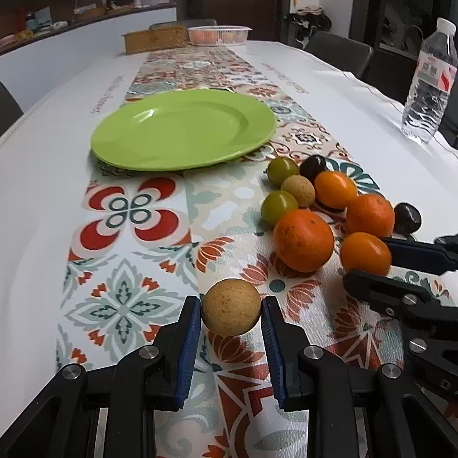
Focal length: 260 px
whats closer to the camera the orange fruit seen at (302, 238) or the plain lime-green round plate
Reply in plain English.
For the orange fruit seen at (302, 238) versus the plain lime-green round plate, closer to the camera is the orange fruit.
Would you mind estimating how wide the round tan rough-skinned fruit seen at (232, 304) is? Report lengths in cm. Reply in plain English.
The round tan rough-skinned fruit seen at (232, 304) measures 2.6 cm across.
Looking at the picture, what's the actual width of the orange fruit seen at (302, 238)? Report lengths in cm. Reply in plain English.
The orange fruit seen at (302, 238) has a width of 3.9 cm.
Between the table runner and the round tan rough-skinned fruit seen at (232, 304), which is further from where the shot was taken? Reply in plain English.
Between the table runner and the round tan rough-skinned fruit seen at (232, 304), the one that lies farther from the camera is the table runner.
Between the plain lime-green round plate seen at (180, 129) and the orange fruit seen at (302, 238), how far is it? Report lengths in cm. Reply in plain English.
The distance of the orange fruit seen at (302, 238) from the plain lime-green round plate seen at (180, 129) is about 21.5 cm.
